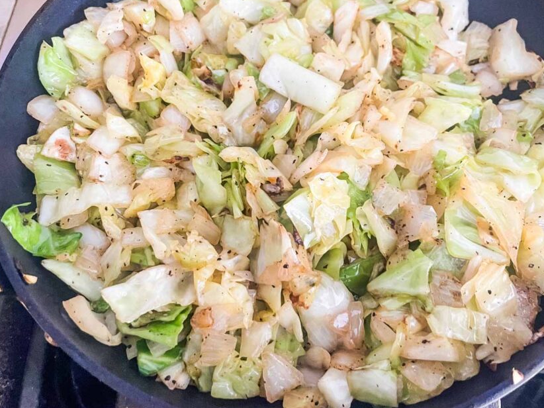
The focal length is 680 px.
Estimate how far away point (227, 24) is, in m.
0.35
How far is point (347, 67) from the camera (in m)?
0.34
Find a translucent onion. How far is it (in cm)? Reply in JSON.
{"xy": [278, 376], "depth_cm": 27.9}
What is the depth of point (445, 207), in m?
0.30
